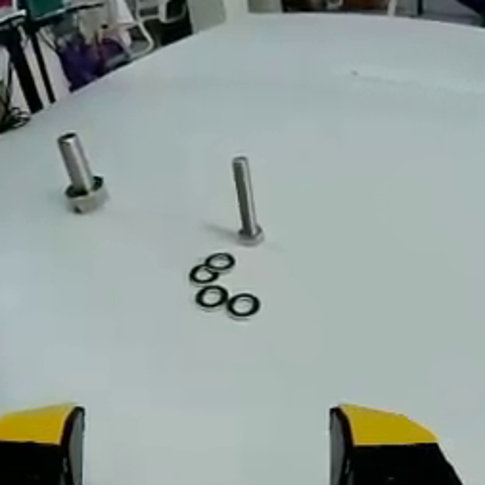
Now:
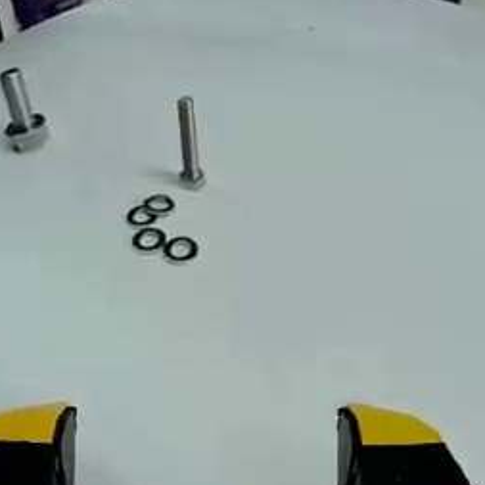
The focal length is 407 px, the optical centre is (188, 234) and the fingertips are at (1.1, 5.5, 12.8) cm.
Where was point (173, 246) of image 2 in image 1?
[236, 302]
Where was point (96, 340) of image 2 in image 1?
[161, 393]
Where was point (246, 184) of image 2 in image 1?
[303, 238]
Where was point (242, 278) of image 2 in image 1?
[303, 331]
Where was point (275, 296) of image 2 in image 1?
[334, 346]
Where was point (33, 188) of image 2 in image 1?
[93, 249]
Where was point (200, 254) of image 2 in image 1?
[262, 309]
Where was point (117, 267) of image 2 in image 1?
[179, 324]
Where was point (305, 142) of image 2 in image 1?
[358, 191]
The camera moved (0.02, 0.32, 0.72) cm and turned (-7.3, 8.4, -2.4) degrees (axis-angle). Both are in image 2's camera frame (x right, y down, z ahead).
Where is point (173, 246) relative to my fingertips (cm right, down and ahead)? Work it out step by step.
Match in image 1: (236, 302)
Lens distortion: small
Without the rotation = (236, 302) rotated by (7.3, -8.4, 2.4) degrees = (174, 250)
Disparity in y = 250 - 246 = 4 px, too small to triangulate
Estimated depth ≈ 22.8 cm
Right of the camera = (x - centre x) · depth / focal length = (173 - 188) · 22.8 / 407 = -0.8 cm
Down from the camera = (y - centre y) · depth / focal length = (246 - 234) · 22.8 / 407 = 0.7 cm
From the fingertips = (right, down, depth) - fingertips = (-0.8, 0.7, 22.8) - (1.1, 5.5, 12.8) = (-1.9, -4.8, 10.0) cm
Between the fingers? no
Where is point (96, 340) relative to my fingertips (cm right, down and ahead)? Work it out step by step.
Match in image 1: (161, 393)
Lens distortion: small
Without the rotation = (161, 393) rotated by (7.3, -8.4, 2.4) degrees = (97, 336)
Disparity in y = 336 - 340 = -4 px, too small to triangulate
Estimated depth ≈ 18.8 cm
Right of the camera ≈ -4.4 cm
Down from the camera ≈ 5.1 cm
From the fingertips = (right, down, depth) - fingertips = (-4.4, 5.1, 18.8) - (1.1, 5.5, 12.8) = (-5.5, -0.4, 6.0) cm
Between the fingers? no
